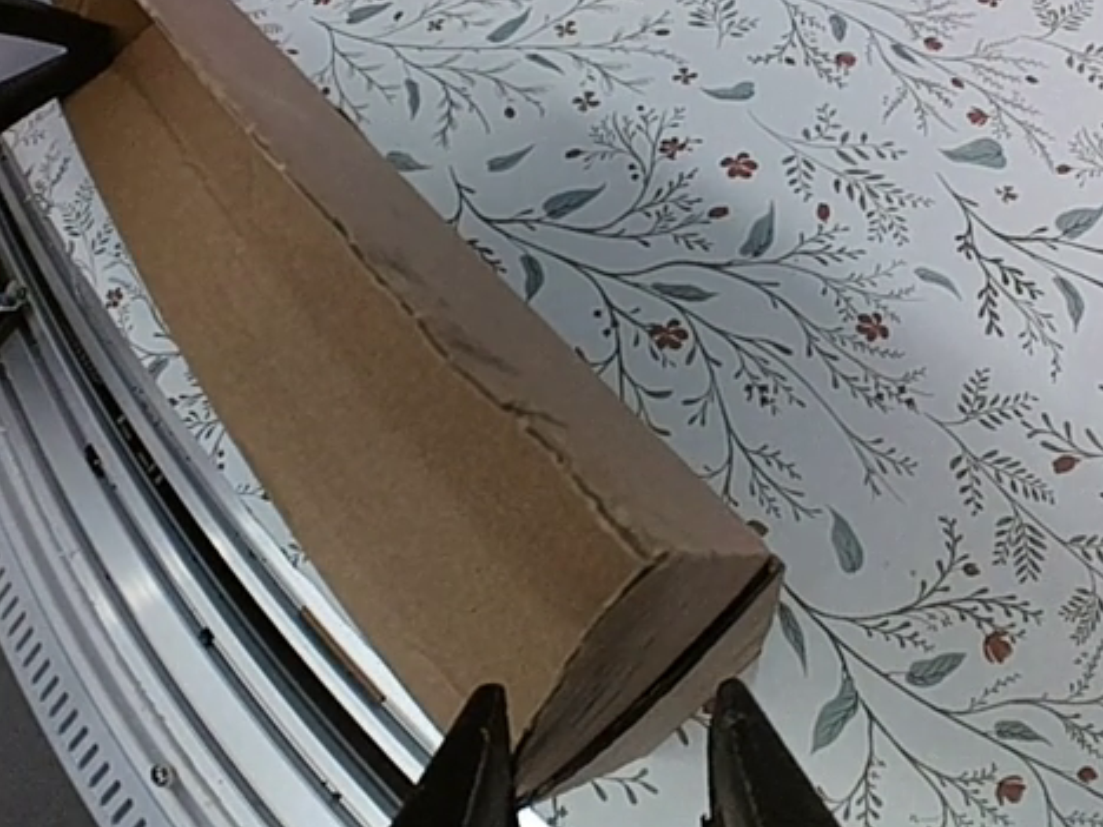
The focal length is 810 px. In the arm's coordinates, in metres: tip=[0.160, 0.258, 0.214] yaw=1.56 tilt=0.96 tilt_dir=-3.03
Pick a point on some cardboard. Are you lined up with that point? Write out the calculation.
Cardboard: pixel (496, 519)
Where the gripper would land, going straight down: (703, 715)
Offset right in the picture ≈ -0.019 m
Offset up in the picture ≈ 0.031 m
Picture right, in the arm's axes = (cos(yaw), sin(yaw)) = (cos(1.56), sin(1.56)) = (0.011, 1.000)
Picture up, in the arm's axes = (-sin(yaw), cos(yaw)) = (-1.000, 0.011)
Move = offset right × picture right + offset up × picture up = -0.019 × (0.011, 1.000) + 0.031 × (-1.000, 0.011) = (-0.031, -0.019) m
Goal = tip + move = (0.160, 0.258) + (-0.031, -0.019) = (0.129, 0.239) m
Length of the move = √((-0.031)² + (-0.019)²) = 0.036 m
Lined up (within 0.02 m)? 0.036 ≥ 0.02, so no
